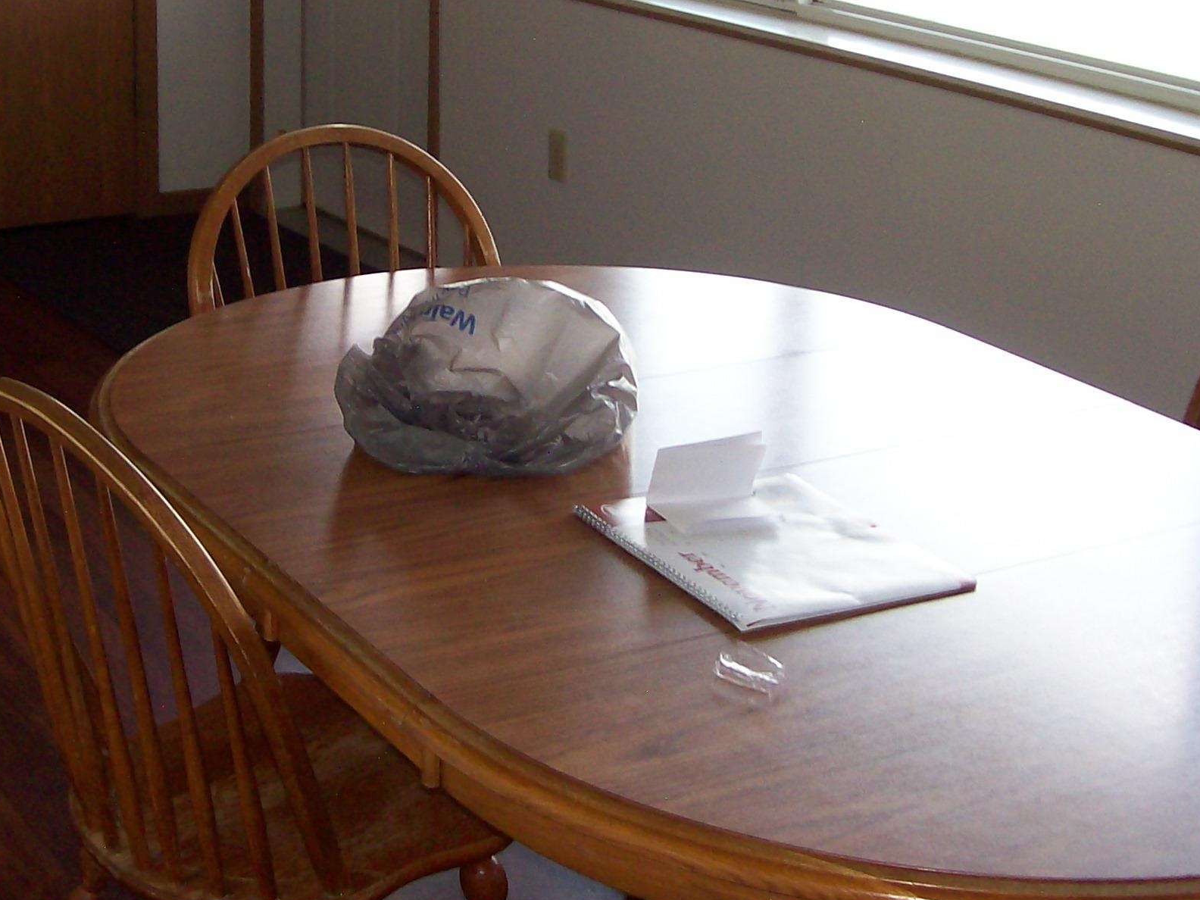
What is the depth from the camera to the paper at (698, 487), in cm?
207.7
